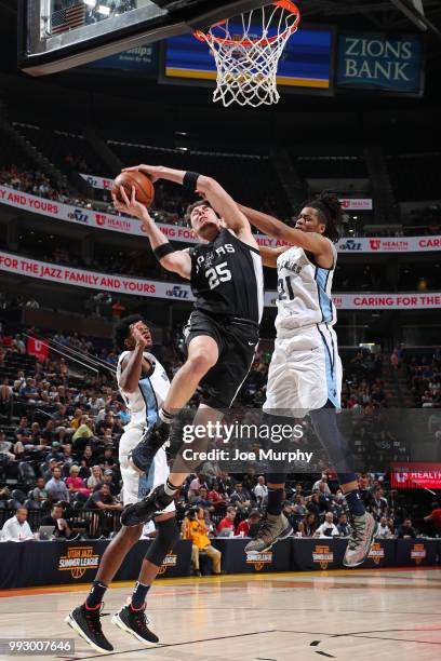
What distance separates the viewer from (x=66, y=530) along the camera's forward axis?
47.6 feet

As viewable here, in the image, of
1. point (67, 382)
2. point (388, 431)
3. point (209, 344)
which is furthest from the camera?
point (67, 382)

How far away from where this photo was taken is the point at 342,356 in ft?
114

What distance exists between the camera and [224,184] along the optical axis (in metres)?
37.8

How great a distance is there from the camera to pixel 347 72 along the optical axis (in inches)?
1150

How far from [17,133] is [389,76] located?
14.2m

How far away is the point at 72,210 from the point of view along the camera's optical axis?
102 feet

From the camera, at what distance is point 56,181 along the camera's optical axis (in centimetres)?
3322

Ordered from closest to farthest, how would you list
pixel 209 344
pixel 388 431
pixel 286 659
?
pixel 209 344
pixel 286 659
pixel 388 431

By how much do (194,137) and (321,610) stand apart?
3117 cm

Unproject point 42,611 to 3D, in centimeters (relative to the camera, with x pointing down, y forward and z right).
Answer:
(322, 1022, -203)

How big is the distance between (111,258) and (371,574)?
68.2ft

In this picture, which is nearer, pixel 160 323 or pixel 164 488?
pixel 164 488

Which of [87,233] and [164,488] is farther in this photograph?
[87,233]

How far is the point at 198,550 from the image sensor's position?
16812 mm

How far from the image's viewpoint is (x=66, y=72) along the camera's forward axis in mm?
35781

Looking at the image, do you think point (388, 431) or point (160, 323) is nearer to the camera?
point (388, 431)

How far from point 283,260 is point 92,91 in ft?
113

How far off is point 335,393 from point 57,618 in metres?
5.23

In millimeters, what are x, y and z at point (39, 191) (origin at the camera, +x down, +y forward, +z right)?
(-4752, 30594, -6195)

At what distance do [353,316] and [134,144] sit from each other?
1202 cm

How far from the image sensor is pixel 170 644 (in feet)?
25.5

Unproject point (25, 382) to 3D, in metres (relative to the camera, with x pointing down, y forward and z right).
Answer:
(1.25, 21.33, -4.65)
